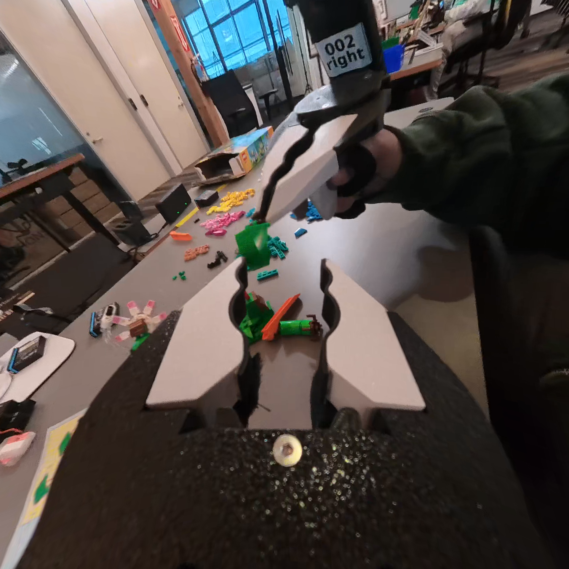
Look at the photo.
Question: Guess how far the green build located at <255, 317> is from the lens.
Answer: 280 mm, roughly.

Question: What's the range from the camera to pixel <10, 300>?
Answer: Roughly 446 mm.

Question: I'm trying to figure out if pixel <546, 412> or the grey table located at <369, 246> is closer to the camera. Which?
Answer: Pixel <546, 412> sits closer.

